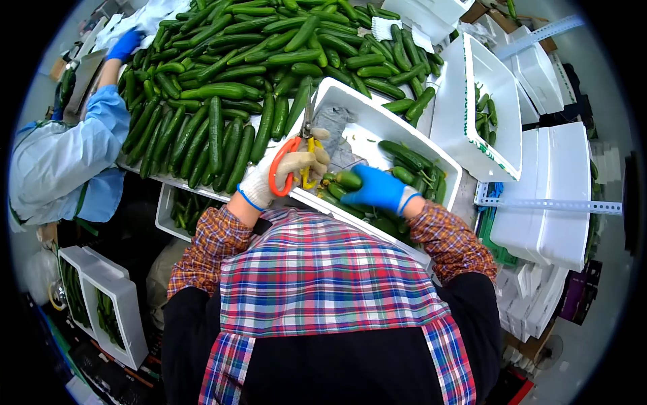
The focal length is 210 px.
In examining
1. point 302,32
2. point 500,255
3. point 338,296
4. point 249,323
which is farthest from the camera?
point 500,255

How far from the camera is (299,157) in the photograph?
1.007 ft

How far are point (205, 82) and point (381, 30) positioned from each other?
548mm

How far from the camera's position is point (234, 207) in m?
0.33

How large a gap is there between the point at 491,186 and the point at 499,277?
0.87 metres

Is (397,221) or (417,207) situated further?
(397,221)

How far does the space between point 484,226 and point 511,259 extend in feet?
1.08

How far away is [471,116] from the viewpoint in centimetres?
38.8

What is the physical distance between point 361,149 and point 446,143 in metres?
0.25

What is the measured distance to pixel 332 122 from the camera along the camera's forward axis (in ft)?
1.44

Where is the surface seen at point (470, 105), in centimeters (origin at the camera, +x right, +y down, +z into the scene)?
(38.0, -25.4, 39.0)

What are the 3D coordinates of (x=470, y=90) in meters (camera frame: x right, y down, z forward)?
(0.398, -0.307, 0.389)

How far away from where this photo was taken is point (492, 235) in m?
0.56

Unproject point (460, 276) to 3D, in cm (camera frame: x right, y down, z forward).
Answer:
(22.7, 12.0, 27.2)

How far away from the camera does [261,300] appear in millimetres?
189

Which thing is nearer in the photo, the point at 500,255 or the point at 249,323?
the point at 249,323

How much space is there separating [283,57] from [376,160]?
0.35 metres

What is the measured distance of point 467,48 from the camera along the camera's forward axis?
1.278ft

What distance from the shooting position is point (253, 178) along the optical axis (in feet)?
1.05

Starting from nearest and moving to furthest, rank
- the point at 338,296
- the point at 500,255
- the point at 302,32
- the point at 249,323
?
the point at 249,323 < the point at 338,296 < the point at 302,32 < the point at 500,255

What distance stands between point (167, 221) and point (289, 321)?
1.05 metres

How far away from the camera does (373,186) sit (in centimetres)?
40.4
